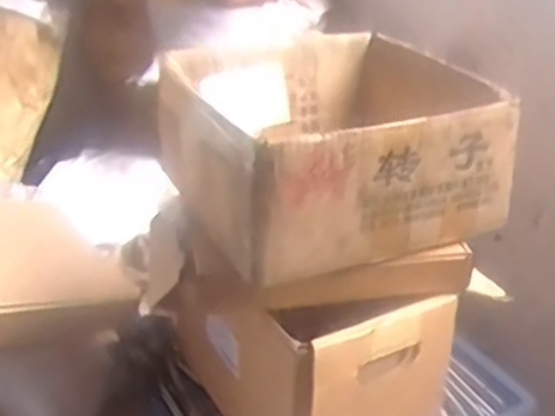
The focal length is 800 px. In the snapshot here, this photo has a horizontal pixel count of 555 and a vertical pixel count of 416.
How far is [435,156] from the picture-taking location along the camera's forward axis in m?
0.713

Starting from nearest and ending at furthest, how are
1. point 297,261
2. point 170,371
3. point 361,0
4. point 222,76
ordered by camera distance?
point 297,261
point 222,76
point 170,371
point 361,0

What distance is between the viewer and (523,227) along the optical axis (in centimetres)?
129.3

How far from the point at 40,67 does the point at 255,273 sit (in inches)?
30.48

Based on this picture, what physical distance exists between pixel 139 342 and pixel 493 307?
650 mm

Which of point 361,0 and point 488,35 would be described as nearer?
point 488,35

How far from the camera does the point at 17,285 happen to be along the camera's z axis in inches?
42.19

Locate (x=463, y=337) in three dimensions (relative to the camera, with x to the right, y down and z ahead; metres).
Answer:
(0.325, 0.226, 1.391)

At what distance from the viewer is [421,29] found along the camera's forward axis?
4.736 feet

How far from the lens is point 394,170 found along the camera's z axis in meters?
0.696

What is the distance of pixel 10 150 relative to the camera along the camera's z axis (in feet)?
4.471

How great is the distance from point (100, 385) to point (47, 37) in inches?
25.78

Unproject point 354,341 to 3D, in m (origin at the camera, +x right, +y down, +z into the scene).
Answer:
(0.070, 0.121, 0.730)

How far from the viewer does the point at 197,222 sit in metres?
0.772

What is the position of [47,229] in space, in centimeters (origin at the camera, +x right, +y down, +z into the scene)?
(-29.8, 2.7, 106.5)

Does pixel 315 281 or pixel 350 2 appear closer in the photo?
pixel 315 281

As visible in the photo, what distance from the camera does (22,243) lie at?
3.443 feet

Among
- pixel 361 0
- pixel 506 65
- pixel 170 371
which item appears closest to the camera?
pixel 170 371

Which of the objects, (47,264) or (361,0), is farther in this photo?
(361,0)

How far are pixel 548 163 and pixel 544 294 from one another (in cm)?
23.3

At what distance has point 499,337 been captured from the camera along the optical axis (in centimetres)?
137.2

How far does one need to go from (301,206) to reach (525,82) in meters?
0.695

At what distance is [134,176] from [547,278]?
2.597 feet
